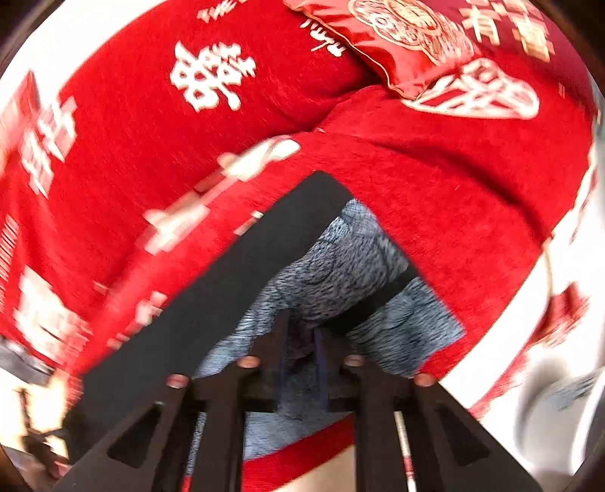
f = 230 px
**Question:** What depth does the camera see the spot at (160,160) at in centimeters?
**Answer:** 37.3 centimetres

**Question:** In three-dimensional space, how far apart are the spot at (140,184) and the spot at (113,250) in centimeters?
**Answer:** 17.4 centimetres

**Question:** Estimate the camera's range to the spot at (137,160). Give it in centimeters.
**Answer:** 35.3 centimetres

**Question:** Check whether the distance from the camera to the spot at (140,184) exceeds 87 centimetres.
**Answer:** no

